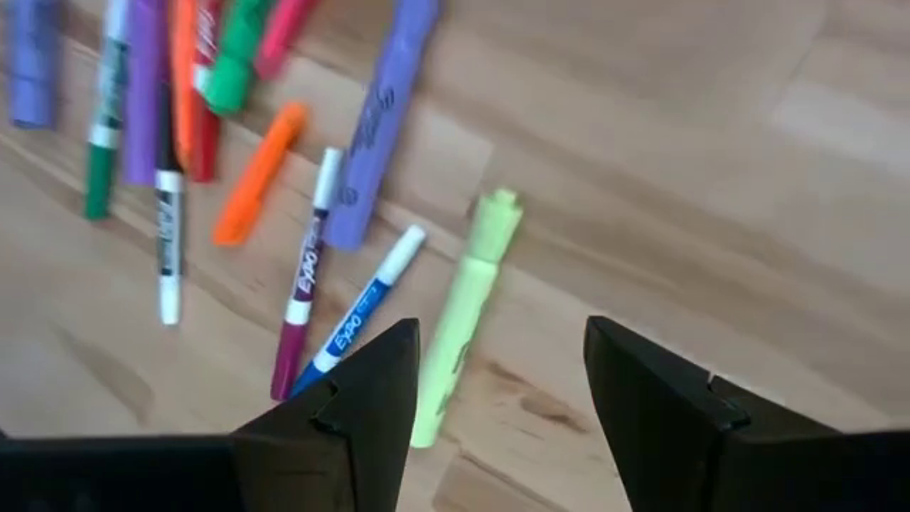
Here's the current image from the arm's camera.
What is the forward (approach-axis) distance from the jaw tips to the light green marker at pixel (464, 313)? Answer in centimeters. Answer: approx. 8.0 cm
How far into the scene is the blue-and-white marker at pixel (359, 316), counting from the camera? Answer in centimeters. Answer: approx. 22.2 cm
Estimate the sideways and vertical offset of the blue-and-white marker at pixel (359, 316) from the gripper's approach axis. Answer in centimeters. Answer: 6.0 cm to the left and 4.9 cm down
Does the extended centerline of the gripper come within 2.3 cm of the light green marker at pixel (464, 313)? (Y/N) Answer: N
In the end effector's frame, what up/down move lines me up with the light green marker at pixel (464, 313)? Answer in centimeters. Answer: 3.6 cm down
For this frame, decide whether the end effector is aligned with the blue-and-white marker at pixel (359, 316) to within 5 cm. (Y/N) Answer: N
